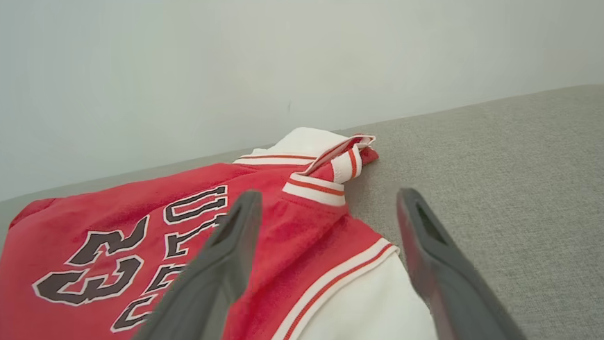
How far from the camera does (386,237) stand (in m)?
0.239

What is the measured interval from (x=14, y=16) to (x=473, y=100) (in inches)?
31.63

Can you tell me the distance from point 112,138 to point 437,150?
0.638 metres

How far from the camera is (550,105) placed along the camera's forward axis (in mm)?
367

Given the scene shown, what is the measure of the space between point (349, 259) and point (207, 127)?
1.706 ft

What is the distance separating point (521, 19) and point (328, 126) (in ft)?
1.178

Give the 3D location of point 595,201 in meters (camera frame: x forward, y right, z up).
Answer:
(0.214, 0.207, -0.022)

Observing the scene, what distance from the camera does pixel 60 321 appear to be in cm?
24.3

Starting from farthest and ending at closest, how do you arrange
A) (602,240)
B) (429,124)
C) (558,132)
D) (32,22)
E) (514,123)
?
1. (32,22)
2. (429,124)
3. (514,123)
4. (558,132)
5. (602,240)

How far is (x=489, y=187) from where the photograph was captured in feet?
0.841

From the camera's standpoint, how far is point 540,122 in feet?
1.080

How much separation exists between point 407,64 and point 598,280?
1.526 feet

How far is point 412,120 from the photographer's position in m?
0.432

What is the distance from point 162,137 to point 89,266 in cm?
42.5

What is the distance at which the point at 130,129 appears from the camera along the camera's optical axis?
69.9 centimetres

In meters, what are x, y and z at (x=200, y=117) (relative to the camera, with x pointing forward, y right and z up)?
(0.666, -0.187, 0.097)

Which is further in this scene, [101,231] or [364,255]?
[101,231]

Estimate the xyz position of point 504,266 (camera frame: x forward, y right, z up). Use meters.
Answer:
(0.192, 0.124, -0.059)

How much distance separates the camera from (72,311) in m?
0.256

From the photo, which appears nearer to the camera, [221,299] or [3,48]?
[221,299]

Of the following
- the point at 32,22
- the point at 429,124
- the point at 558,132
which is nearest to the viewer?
the point at 558,132

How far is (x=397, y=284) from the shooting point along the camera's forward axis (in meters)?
0.198

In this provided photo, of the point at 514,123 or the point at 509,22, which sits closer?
the point at 514,123
